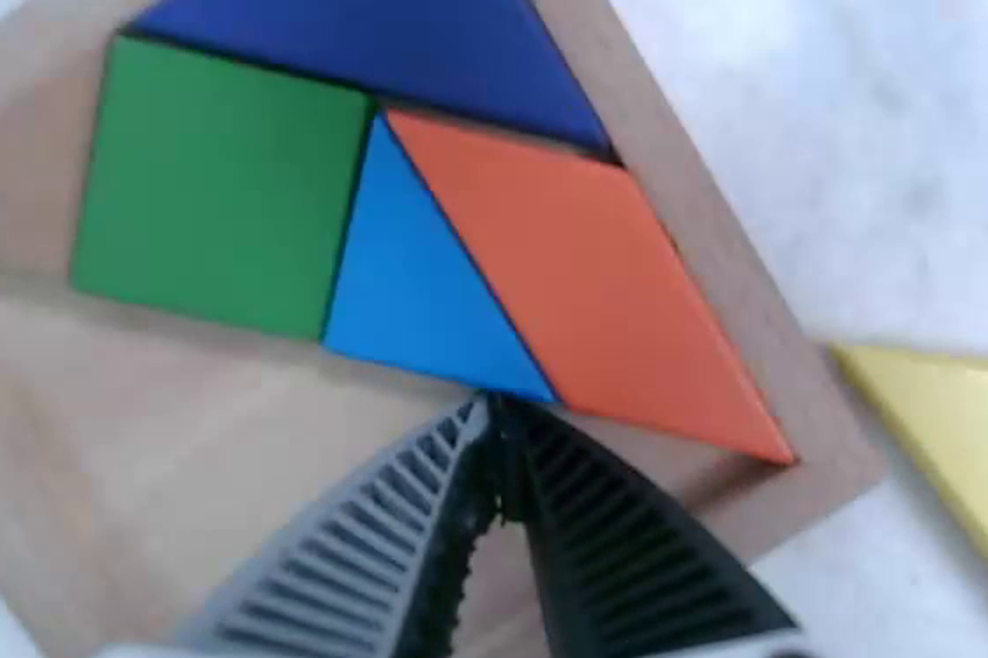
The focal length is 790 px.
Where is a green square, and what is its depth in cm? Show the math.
Pixel: (217, 187)
Endpoints: (92, 161), (347, 216)
Size in the image = √((347 − 92)² + (216 − 161)²) = 261 px
Actual size ≈ 3.7 cm
Distance from the camera = focal length × actual size ÷ size in the image = 790 × 3.7 ÷ 261 = 11.2 cm
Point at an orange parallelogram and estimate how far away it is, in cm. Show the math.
Pixel: (579, 267)
Endpoints: (517, 333), (668, 238)
Size in the image = √((668 − 517)² + (333 − 238)²) = 178 px
Actual size ≈ 2.6 cm
Distance from the camera = focal length × actual size ÷ size in the image = 790 × 2.6 ÷ 178 = 11.5 cm
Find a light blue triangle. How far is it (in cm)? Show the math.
Pixel: (413, 286)
Endpoints: (324, 344), (466, 255)
Size in the image = √((466 − 324)² + (344 − 255)²) = 168 px
Actual size ≈ 2.5 cm
Distance from the camera = focal length × actual size ÷ size in the image = 790 × 2.5 ÷ 168 = 11.8 cm
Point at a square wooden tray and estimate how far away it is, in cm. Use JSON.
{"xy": [103, 433], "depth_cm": 12.4}
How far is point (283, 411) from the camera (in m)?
0.12
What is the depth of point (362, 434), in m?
0.12
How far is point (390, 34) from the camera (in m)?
0.11
